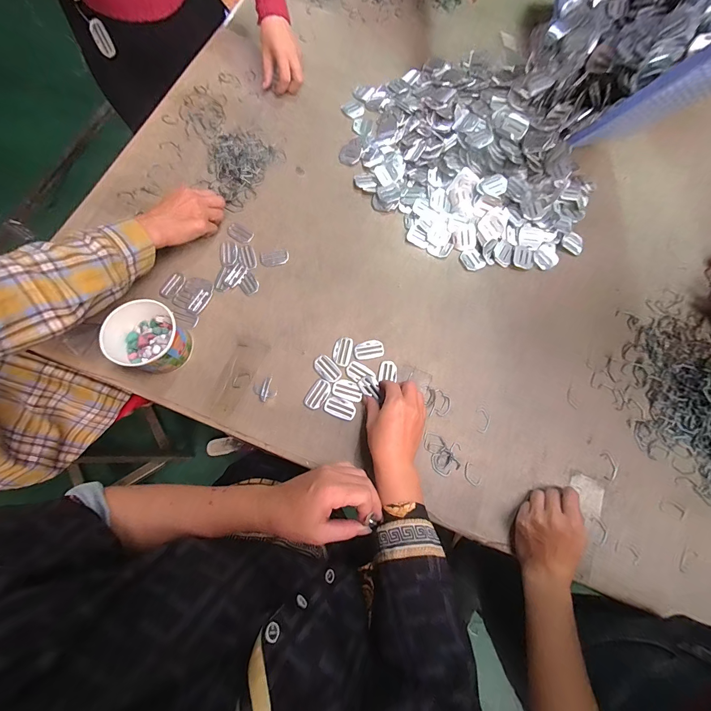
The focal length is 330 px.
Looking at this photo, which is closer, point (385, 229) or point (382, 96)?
point (385, 229)

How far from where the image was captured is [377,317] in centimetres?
52.4

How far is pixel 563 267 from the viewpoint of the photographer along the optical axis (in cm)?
55.9

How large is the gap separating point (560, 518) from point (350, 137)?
707mm

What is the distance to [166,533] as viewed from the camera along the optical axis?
329 mm

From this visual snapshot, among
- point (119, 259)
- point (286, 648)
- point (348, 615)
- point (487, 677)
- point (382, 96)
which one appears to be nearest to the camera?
point (286, 648)

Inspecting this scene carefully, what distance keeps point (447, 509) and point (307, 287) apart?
390mm

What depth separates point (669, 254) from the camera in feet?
1.87

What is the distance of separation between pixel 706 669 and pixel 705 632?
0.06 metres

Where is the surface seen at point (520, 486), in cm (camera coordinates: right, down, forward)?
(23.0, 18.2, 45.9)

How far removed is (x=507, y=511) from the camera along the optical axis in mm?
449

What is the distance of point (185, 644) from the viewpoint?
0.733 feet

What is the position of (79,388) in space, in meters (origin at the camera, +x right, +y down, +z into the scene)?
(-0.486, 0.058, 0.578)

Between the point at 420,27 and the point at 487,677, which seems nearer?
the point at 487,677

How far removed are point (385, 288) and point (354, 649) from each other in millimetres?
459

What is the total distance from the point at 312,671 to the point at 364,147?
2.402 ft

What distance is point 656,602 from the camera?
1.383ft

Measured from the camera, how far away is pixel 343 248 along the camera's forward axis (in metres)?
0.56

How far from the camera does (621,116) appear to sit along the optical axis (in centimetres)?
43.1

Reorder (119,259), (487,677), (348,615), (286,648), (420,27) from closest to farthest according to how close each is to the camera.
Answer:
1. (286,648)
2. (348,615)
3. (119,259)
4. (487,677)
5. (420,27)

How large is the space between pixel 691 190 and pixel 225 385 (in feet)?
2.93

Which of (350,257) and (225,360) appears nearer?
(225,360)

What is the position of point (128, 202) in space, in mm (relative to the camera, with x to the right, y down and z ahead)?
(-397, -267, 574)
